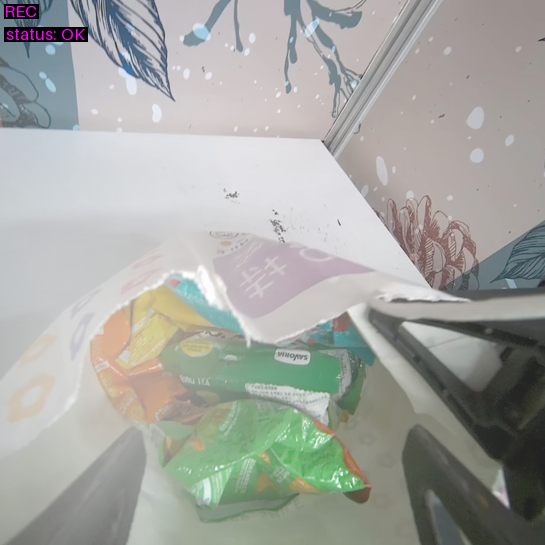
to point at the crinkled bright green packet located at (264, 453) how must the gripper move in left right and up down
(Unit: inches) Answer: 0.2 inches to the left, then 3.7 inches down
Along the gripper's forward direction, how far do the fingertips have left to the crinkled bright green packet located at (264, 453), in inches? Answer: 2.3 inches
